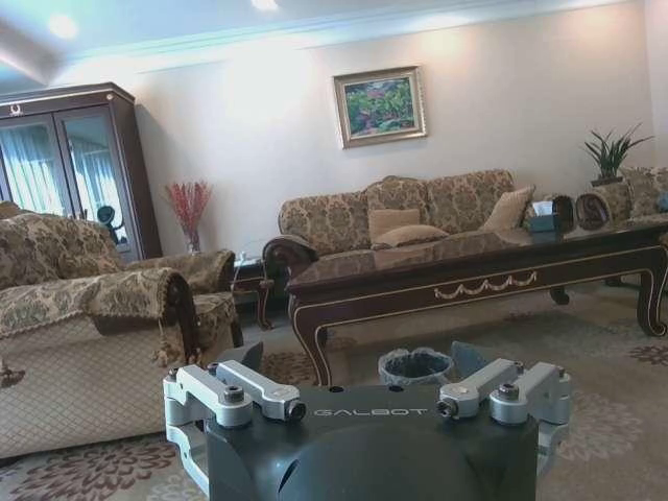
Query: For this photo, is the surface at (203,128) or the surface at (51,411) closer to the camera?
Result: The surface at (51,411) is nearer the lens.
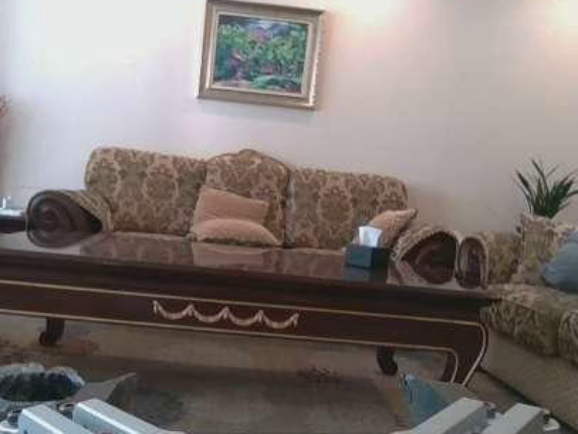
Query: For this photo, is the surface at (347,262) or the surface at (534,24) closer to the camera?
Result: The surface at (347,262) is nearer the lens.
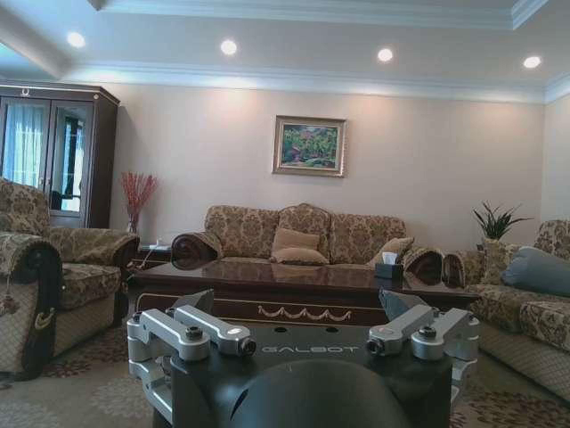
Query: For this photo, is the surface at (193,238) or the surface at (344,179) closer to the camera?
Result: The surface at (193,238) is nearer the lens.
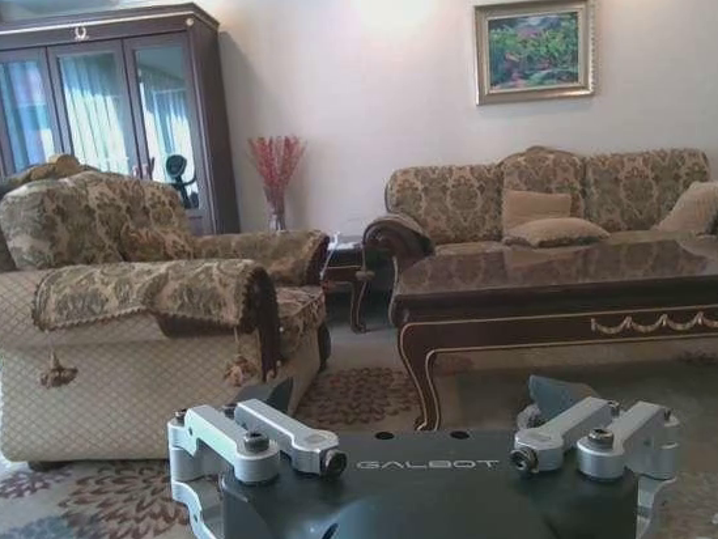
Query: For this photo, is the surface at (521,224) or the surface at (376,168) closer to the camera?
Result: The surface at (521,224) is nearer the lens.
